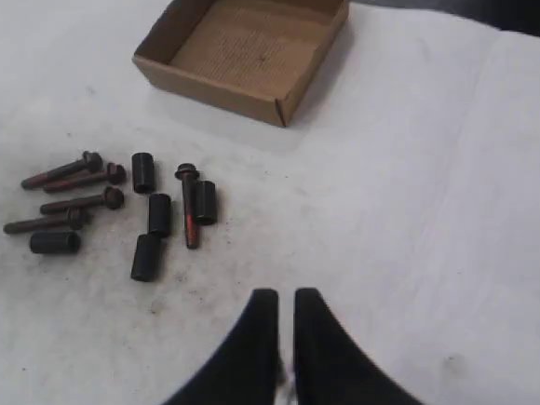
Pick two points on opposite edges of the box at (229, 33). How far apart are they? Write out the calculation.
Real span ≈ 16.9 cm
Edge pixels: (163, 12), (321, 62)
Span in the image = √((321 − 163)² + (62 − 12)²) = 166 px
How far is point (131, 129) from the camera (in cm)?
43.4
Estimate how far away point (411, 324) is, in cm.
30.9
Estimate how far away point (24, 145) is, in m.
0.45
